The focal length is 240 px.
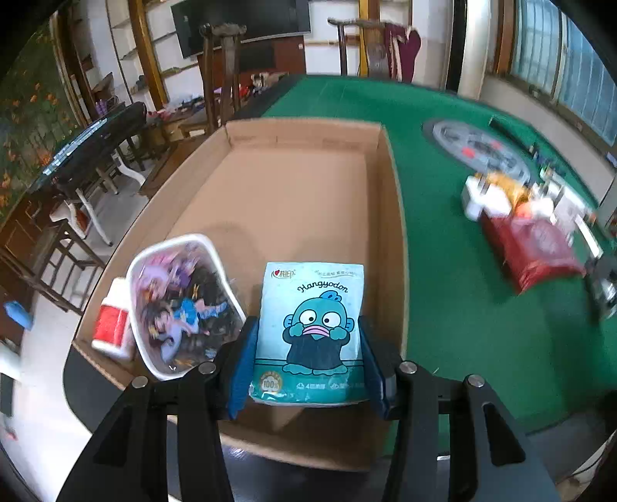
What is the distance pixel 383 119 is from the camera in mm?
336

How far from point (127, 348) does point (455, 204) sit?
1.028ft

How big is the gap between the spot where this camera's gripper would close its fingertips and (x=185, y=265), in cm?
8.6

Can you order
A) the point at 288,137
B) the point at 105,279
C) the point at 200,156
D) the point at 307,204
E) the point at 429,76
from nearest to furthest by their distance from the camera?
the point at 105,279 → the point at 307,204 → the point at 200,156 → the point at 288,137 → the point at 429,76

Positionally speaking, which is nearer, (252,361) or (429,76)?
(252,361)

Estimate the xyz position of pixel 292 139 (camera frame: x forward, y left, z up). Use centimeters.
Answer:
(27.1, 1.9, 15.1)

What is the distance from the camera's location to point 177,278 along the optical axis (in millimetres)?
134

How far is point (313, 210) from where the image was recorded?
8.14 inches

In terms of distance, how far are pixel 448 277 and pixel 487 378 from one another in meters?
0.084

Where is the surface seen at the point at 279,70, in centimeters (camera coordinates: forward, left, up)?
(170.7, 27.1, 180.1)

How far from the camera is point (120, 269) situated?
14.8 centimetres

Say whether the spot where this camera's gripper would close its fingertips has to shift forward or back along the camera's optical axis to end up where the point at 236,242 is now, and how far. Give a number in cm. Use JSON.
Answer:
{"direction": "forward", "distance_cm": 5.9}

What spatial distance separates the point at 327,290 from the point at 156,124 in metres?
2.038

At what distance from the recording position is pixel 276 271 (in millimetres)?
123

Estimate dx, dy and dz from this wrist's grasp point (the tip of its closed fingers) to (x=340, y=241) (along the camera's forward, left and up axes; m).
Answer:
(0.055, -0.026, 0.049)

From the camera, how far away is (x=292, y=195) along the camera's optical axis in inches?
8.68

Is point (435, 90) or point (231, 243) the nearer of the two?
point (231, 243)

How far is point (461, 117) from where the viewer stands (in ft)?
1.236

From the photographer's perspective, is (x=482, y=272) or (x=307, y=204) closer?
(x=482, y=272)

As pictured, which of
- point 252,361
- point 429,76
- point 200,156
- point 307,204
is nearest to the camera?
point 252,361

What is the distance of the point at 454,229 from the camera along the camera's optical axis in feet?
0.614

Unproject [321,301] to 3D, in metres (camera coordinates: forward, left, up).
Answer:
(0.112, -0.006, -0.019)

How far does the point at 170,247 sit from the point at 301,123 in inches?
8.19

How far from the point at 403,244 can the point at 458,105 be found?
0.606 m

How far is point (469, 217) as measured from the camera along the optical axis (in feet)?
0.637

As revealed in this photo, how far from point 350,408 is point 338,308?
0.206ft

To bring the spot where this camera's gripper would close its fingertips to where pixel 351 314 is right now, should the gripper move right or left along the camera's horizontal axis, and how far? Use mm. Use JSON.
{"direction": "right", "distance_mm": 21}
